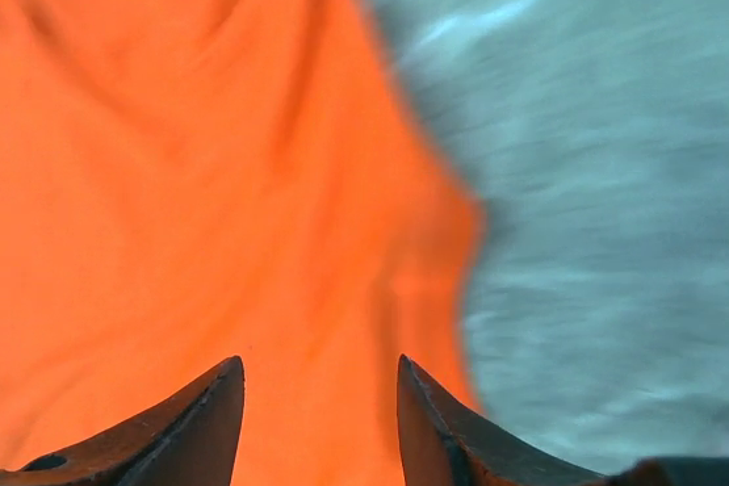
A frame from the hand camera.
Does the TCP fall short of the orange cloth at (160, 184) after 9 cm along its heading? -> Yes.
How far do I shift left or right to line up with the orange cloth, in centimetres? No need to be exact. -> About 8 cm left.
